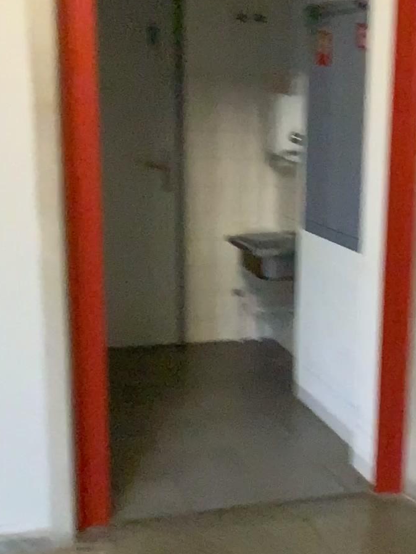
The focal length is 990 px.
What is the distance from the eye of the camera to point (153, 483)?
11.9ft

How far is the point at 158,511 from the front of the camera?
339 cm

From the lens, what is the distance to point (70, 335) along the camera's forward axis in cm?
308

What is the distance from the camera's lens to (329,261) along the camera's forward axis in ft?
13.8

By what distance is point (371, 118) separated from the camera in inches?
140

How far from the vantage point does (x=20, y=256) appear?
2.97 m

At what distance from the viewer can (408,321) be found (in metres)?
3.36

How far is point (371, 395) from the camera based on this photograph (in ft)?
11.6
